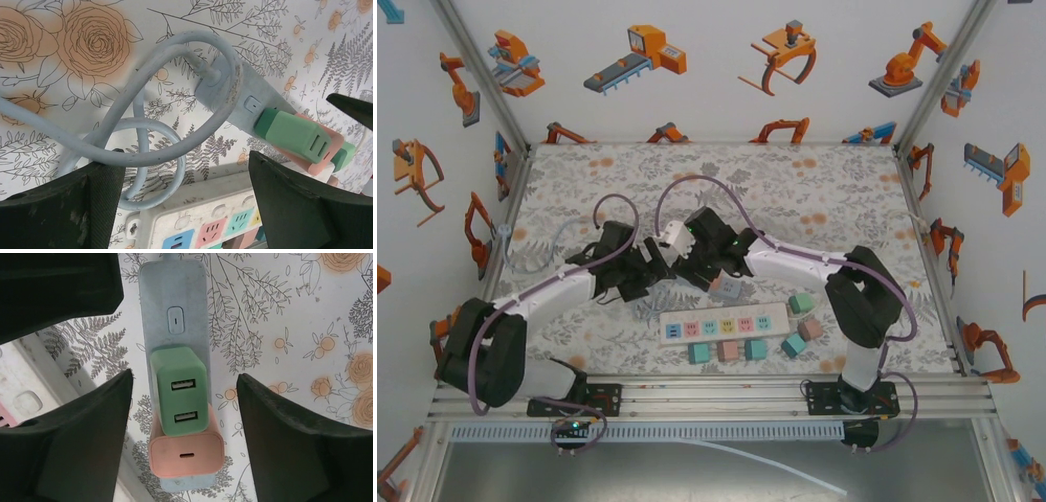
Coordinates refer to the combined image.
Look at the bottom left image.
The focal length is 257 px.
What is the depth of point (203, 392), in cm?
13.2
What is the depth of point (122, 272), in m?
0.185
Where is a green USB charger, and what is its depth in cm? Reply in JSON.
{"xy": [178, 384], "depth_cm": 13.0}
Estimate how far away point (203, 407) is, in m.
0.134
